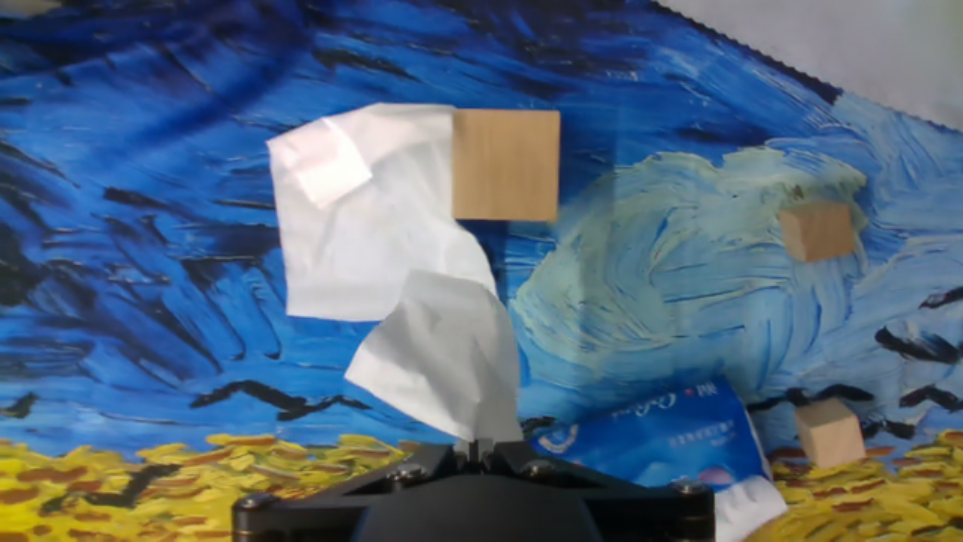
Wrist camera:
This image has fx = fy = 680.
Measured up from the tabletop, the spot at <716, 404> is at 3.5 cm.
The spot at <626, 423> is 3.2 cm above the tabletop.
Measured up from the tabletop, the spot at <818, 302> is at 0.0 cm.
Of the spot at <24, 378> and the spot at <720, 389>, the spot at <720, 389> is higher.
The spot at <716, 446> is 4.9 cm above the tabletop.
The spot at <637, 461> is 4.3 cm above the tabletop.
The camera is 42.8 cm above the tabletop.
